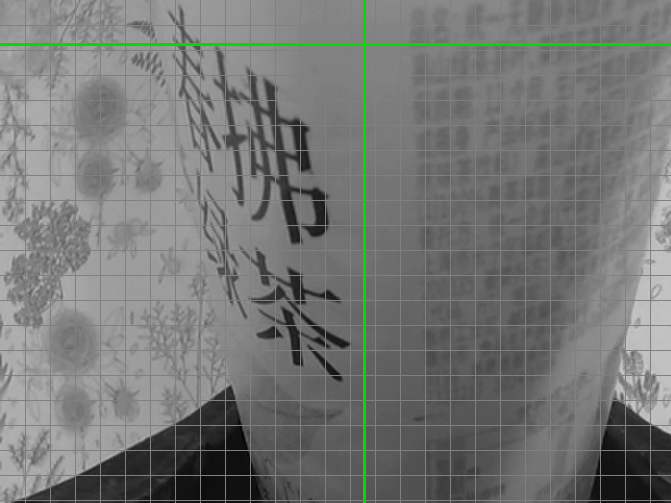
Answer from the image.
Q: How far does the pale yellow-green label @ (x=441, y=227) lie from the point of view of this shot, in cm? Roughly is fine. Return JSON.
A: {"result_cm": 5}
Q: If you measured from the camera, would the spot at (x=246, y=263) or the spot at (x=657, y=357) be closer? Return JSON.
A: {"result": "spot at (x=246, y=263)"}
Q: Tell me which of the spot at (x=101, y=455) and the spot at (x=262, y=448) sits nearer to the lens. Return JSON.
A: {"result": "spot at (x=262, y=448)"}
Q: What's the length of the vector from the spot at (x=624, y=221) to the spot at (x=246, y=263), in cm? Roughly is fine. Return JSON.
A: {"result_cm": 4}
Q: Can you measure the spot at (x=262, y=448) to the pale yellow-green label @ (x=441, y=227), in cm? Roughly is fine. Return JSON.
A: {"result_cm": 5}
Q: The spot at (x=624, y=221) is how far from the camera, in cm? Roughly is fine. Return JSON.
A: {"result_cm": 6}
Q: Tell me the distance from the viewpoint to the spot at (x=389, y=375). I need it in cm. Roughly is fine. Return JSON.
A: {"result_cm": 7}
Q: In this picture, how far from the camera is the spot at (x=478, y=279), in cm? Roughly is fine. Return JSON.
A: {"result_cm": 6}
